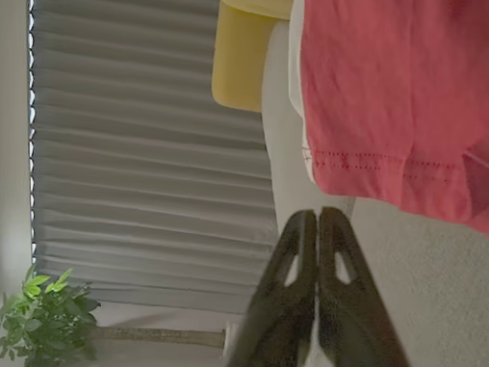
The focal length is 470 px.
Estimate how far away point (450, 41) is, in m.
0.141
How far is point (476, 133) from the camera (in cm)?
14.2
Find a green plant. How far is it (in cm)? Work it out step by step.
Location: (44, 320)
Opposite edges: (23, 284), (67, 361)
Apparent span = sqrt((67 - 23)**2 + (361 - 284)**2) = 89 px
Real span ~ 64.2 cm
Depth = focal length * real span / apparent span = 470 * 64.2 / 89 = 339.0 cm
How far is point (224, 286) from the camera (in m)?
4.345
